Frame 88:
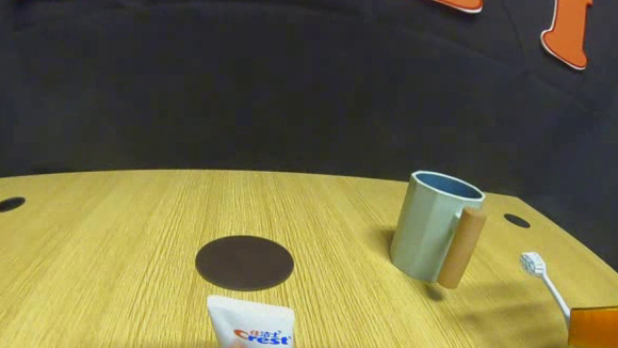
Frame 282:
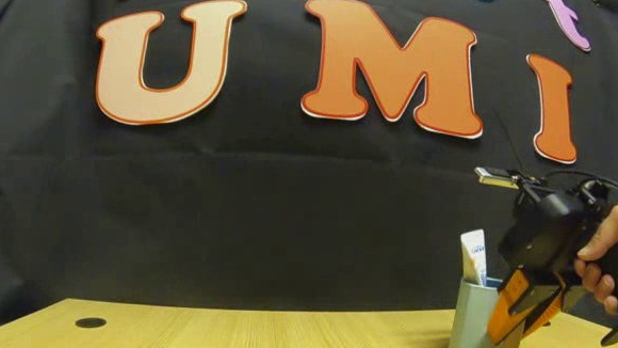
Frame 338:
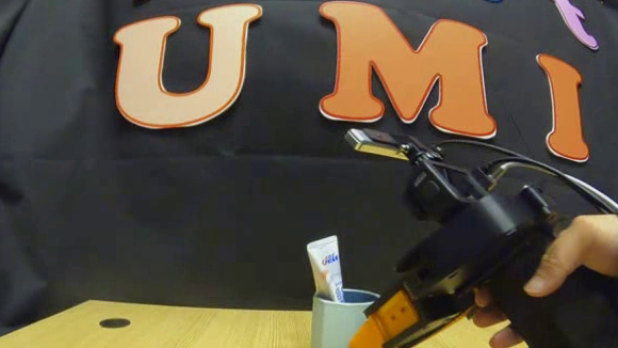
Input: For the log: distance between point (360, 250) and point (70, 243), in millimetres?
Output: 615 millimeters
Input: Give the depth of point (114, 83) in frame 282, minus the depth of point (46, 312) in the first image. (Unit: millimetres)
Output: 403 millimeters
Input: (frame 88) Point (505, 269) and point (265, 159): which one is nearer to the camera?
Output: point (505, 269)
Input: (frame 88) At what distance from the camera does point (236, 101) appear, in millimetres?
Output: 529 millimeters
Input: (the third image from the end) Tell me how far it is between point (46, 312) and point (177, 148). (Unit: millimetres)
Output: 384 millimeters
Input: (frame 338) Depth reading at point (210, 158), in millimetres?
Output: 631 millimeters
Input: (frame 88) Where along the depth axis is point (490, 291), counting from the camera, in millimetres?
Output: 325 millimeters
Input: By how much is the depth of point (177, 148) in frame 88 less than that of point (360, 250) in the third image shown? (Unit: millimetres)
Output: 92 millimeters
